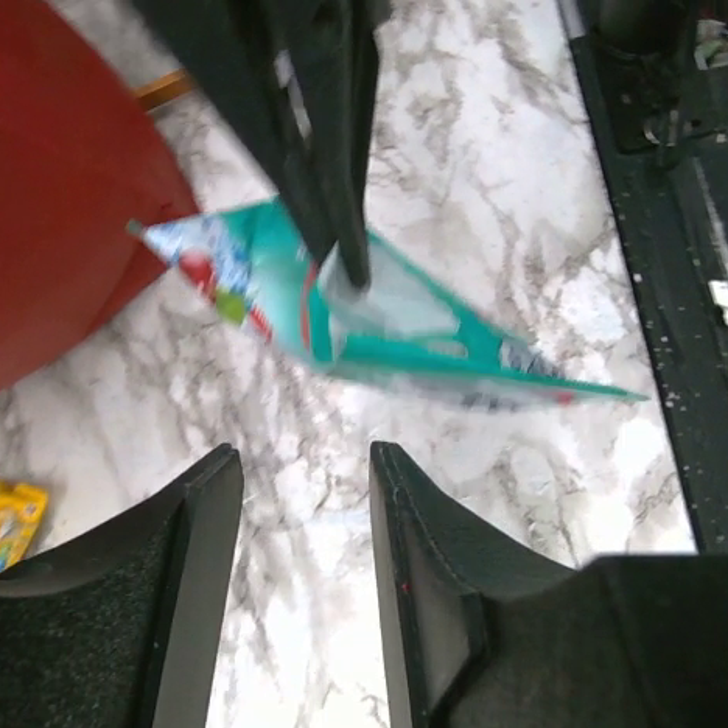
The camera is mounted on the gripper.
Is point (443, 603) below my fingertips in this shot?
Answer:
Yes.
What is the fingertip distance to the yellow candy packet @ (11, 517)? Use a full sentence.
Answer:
From the end effector fingertips to the yellow candy packet @ (11, 517) it is 38 centimetres.
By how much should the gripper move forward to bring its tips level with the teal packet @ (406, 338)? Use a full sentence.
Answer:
Moving straight along its axis, the tool tip reaches the level of the teal packet @ (406, 338) after 4 centimetres.
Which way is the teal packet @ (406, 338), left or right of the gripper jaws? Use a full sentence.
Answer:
With the gripper as reference, the teal packet @ (406, 338) sits to the right.
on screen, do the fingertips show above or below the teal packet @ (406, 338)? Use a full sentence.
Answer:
In the image, the fingertips are below the teal packet @ (406, 338).
